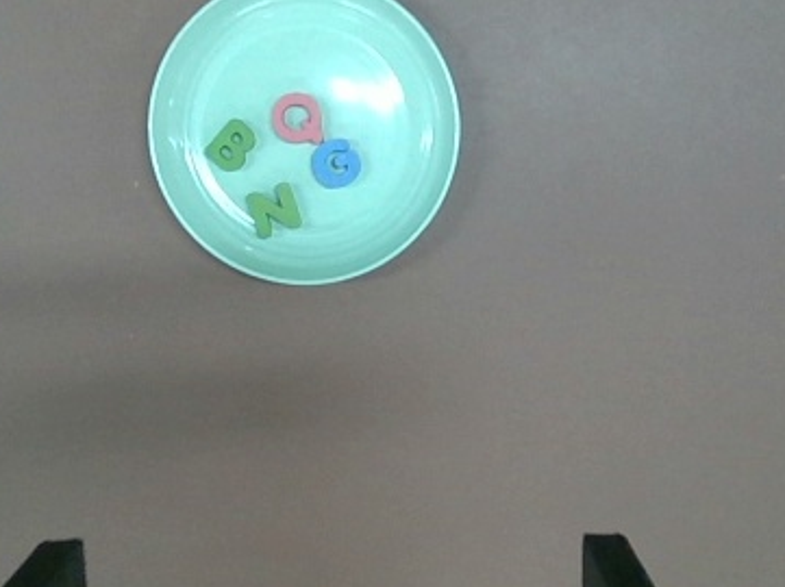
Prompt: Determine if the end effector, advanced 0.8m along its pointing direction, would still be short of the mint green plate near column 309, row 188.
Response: No.

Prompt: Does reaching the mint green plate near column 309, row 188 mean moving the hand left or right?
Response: Left.

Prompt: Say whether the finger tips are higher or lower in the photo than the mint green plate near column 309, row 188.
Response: Lower.

